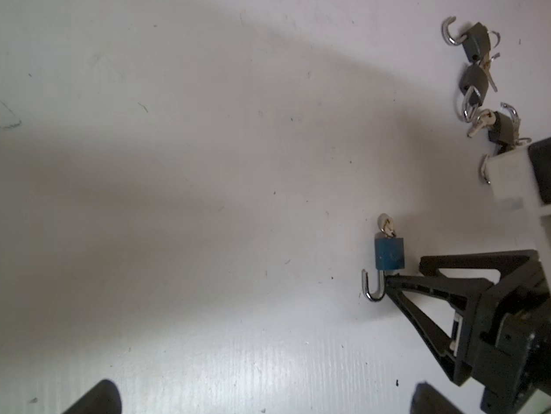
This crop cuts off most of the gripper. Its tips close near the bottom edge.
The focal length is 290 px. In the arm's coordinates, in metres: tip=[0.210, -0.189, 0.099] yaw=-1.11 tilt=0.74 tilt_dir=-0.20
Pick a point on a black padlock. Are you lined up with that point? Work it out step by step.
Black padlock: at (475, 44)
Going straight down, the gripper lands at: (189, 341)
Gap right in the image ≈ 0.289 m
Gap up in the image ≈ 0.256 m
Image right, in the arm's axes = (cos(yaw), sin(yaw)) = (cos(-1.11), sin(-1.11)) = (0.445, -0.896)
Image up, in the arm's axes = (-sin(yaw), cos(yaw)) = (0.896, 0.445)
Move = gap right × image right + gap up × image up = 0.289 × (0.445, -0.896) + 0.256 × (0.896, 0.445) = (0.358, -0.145) m
Goal = tip + move = (0.210, -0.189) + (0.358, -0.145) = (0.568, -0.334) m
Length of the move = √(0.358² + (-0.145)²) = 0.386 m
Lined up (within 0.02 m)? 0.386 ≥ 0.02, so no
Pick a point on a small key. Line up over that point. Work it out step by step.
Small key: at (487, 116)
Going straight down, the gripper lands at: (189, 341)
Gap right in the image ≈ 0.315 m
Gap up in the image ≈ 0.191 m
Image right, in the arm's axes = (cos(yaw), sin(yaw)) = (cos(-1.11), sin(-1.11)) = (0.445, -0.896)
Image up, in the arm's axes = (-sin(yaw), cos(yaw)) = (0.896, 0.445)
Move = gap right × image right + gap up × image up = 0.315 × (0.445, -0.896) + 0.191 × (0.896, 0.445) = (0.311, -0.197) m
Goal = tip + move = (0.210, -0.189) + (0.311, -0.197) = (0.521, -0.386) m
Length of the move = √(0.311² + (-0.197)²) = 0.368 m
Already lined up (within 0.02 m)? 0.368 ≥ 0.02, so no
